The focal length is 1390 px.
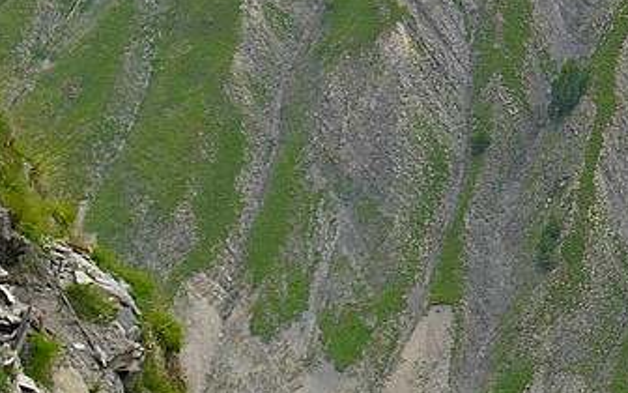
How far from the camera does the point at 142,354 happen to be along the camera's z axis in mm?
21491

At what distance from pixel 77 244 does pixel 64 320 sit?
9.75ft

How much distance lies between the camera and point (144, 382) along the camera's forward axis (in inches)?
855

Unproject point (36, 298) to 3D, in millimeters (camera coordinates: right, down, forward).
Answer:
(-4085, 1503, 20238)

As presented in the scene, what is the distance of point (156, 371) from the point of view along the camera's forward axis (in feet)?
73.5

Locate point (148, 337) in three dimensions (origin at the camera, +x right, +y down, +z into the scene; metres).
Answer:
(-2.69, 2.29, 22.48)

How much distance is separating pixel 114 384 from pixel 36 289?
184cm

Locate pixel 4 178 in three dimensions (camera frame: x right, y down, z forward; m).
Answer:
(-5.05, -0.28, 22.31)

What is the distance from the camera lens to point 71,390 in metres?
18.6

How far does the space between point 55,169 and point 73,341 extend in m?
6.25

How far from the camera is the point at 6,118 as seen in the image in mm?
24575

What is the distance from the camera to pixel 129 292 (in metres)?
22.8

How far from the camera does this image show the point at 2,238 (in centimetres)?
2035

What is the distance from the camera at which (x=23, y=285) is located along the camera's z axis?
2018 centimetres

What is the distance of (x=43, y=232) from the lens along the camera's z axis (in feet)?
70.7
